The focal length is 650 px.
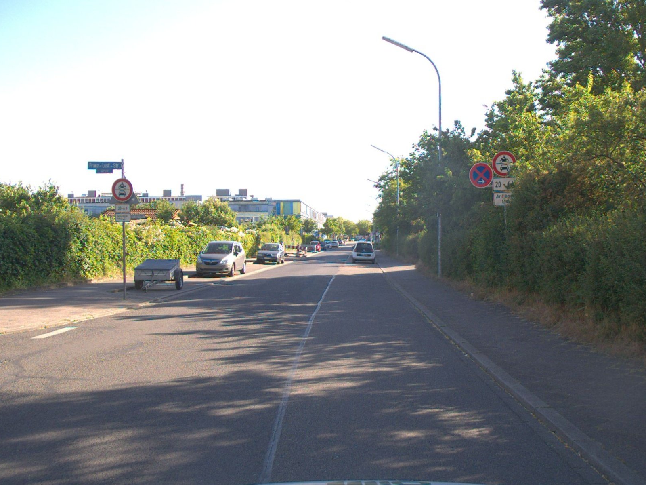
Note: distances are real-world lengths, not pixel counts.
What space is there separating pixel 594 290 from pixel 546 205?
4.04 metres

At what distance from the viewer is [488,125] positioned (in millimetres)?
24145

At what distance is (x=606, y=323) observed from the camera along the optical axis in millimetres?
9286

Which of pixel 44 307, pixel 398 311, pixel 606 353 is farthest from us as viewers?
pixel 44 307

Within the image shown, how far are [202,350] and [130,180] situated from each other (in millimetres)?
9701

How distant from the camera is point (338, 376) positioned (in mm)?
7288

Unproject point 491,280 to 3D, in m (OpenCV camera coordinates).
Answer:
(4.31, 0.93, 16.49)

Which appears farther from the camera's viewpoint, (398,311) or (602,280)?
(398,311)

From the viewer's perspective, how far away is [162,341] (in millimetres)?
10136

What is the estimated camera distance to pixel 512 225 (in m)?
14.5

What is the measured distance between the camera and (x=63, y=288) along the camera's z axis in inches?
763

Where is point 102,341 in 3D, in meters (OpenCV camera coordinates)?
(-3.38, 1.46, 10.15)

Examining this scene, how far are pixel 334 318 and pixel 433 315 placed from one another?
81.9 inches

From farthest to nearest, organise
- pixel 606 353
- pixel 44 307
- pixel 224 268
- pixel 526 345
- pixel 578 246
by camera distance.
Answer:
pixel 224 268
pixel 44 307
pixel 578 246
pixel 526 345
pixel 606 353

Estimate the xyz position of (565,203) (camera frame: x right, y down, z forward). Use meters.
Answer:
(4.95, -0.76, 13.13)

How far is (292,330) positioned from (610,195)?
242 inches

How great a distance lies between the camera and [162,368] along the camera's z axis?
7.93 m

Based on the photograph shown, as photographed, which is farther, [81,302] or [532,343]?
[81,302]

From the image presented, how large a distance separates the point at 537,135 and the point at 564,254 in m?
8.20

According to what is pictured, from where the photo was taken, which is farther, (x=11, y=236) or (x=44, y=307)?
(x=11, y=236)

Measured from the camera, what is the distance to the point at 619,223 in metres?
9.24

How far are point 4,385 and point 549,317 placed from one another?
8.57 meters

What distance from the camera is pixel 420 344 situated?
9.57 metres
